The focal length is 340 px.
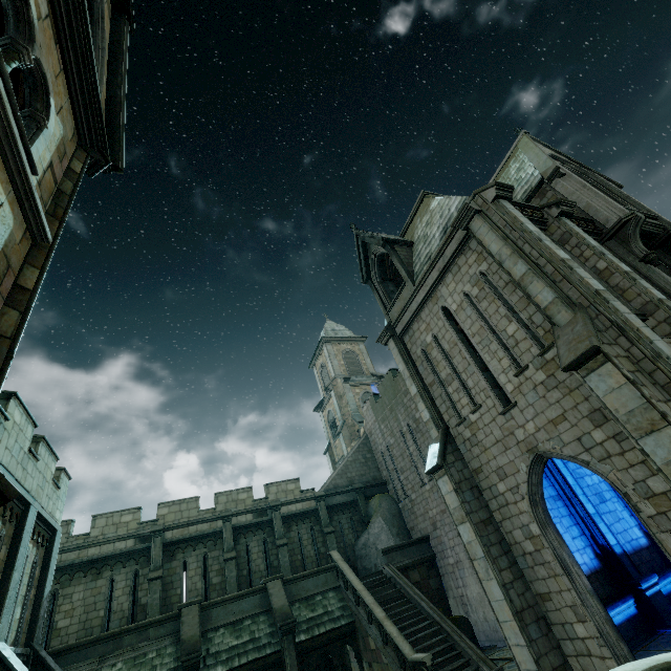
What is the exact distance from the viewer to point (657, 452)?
659cm

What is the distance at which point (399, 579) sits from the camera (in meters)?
16.3

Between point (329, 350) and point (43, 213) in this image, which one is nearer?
point (43, 213)

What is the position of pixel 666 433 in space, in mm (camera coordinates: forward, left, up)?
(6477, -6385, -1892)

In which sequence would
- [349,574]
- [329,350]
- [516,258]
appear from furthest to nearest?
[329,350] → [349,574] → [516,258]

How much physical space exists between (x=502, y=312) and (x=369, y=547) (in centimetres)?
1661

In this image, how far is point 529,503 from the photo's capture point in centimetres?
1012

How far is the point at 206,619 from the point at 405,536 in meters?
11.2

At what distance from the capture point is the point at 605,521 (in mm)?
12625

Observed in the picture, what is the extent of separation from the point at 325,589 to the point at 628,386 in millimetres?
15441

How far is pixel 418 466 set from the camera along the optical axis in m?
20.3

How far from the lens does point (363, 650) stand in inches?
544

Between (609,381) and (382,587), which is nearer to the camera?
(609,381)

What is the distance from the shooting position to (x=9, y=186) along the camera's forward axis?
15.2 ft

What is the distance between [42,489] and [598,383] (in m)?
17.1

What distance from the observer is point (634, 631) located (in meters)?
10.0

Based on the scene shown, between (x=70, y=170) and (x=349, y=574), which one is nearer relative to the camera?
(x=70, y=170)

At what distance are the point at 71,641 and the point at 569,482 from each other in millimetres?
21865

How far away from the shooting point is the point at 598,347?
7.36 m

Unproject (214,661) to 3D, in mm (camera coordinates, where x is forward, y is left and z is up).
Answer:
(12586, 4543, -12212)

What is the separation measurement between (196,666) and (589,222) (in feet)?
75.0

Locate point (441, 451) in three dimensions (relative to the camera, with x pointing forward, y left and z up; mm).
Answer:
(12281, -3895, -4241)

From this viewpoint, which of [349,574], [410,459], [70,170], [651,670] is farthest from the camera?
[410,459]
